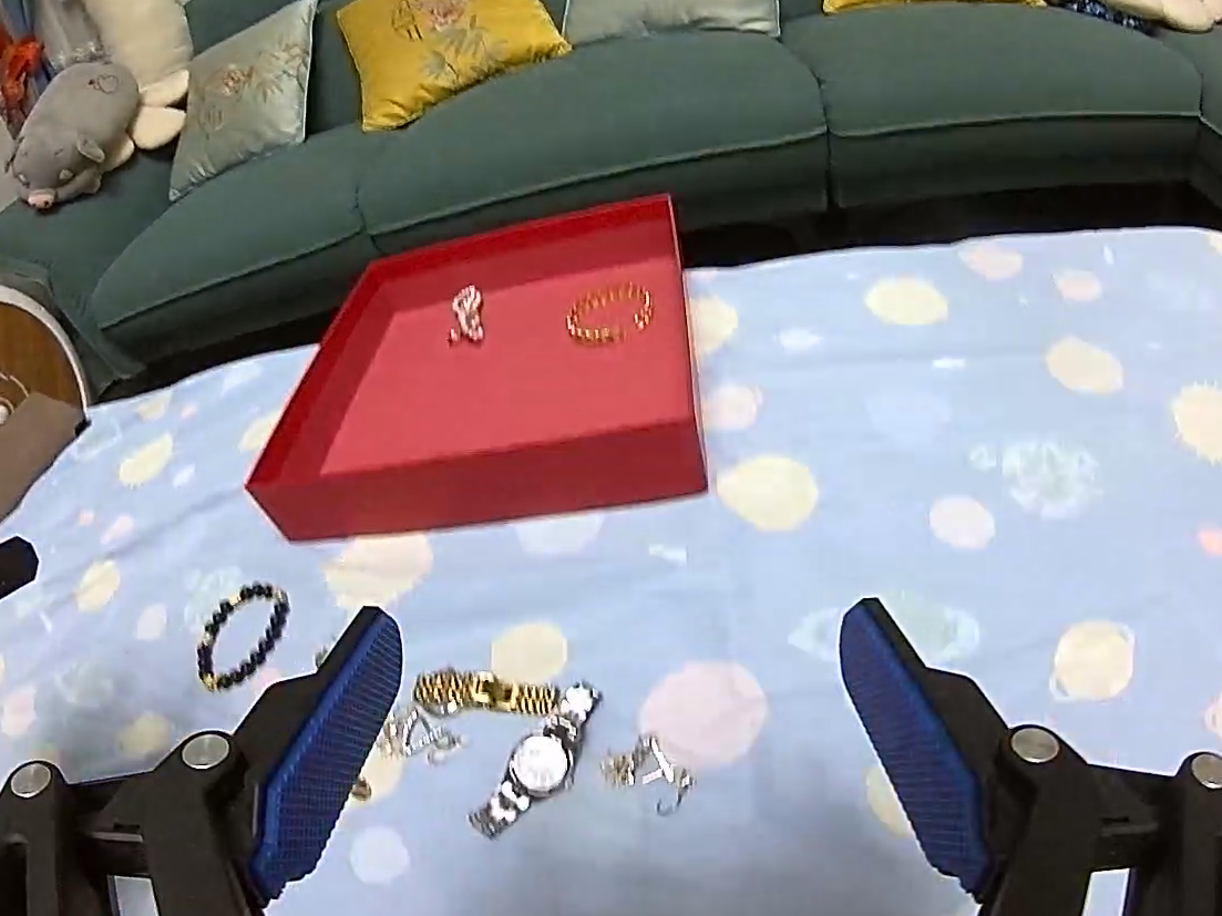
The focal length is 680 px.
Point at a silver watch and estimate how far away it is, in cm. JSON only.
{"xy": [543, 761], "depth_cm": 23.2}
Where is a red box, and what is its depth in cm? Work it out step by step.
Position in the image: (401, 431)
Endpoints: (291, 396), (689, 344)
Size in the image = √((689 − 291)² + (396 − 344)²) = 401 px
Real size ≈ 24.9 cm
Distance = focal length × real size / size in the image = 680 × 24.9 / 401 = 42.2 cm
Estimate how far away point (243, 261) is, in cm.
101.0
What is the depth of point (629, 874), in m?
0.195
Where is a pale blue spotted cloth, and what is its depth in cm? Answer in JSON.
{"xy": [1121, 476], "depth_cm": 25.4}
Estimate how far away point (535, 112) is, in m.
0.946
